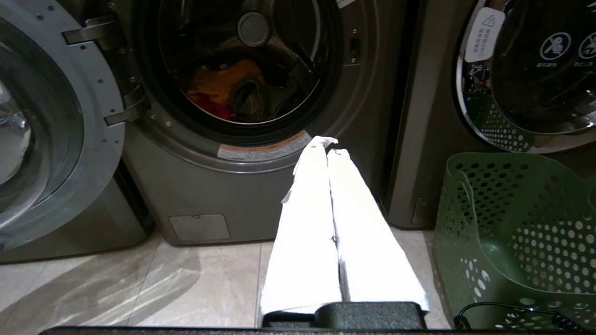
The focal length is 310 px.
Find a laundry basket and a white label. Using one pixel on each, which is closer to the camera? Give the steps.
Laundry basket: at (516, 231), depth ≈ 83.3 cm
White label: at (489, 20), depth ≈ 57.3 cm
Depths: 57.3 < 83.3
Closer: white label
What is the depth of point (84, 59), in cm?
53.2
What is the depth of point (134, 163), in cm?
74.4
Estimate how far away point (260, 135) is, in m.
0.782
